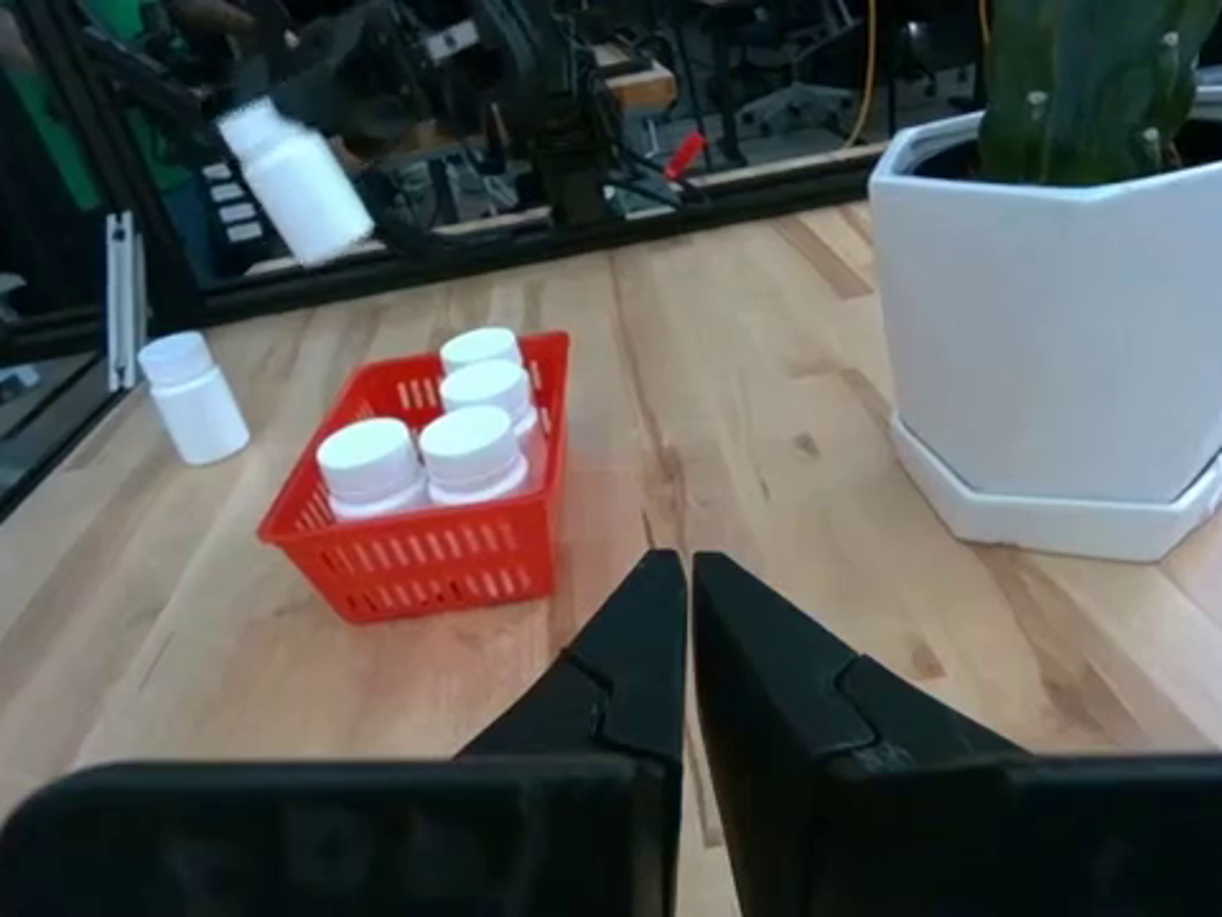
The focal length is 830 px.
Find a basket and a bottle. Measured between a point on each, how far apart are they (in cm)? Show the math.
Basket: at (444, 559), depth ≈ 31.5 cm
Bottle: at (197, 406), depth ≈ 47.9 cm
Offset in the image plane ≈ 19.2 cm
Depth offset = 47.9 − 31.5 = 16.4 cm
Straight-line distance = √(offset in the image plane² + depth offset²) = √(19.2² + 16.4²) = 25.3 cm
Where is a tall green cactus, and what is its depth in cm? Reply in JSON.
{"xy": [1090, 59], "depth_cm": 24.4}
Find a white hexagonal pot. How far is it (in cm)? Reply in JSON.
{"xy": [1078, 296], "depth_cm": 24.5}
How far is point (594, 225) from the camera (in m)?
0.705
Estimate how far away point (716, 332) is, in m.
0.526
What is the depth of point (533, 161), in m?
0.687
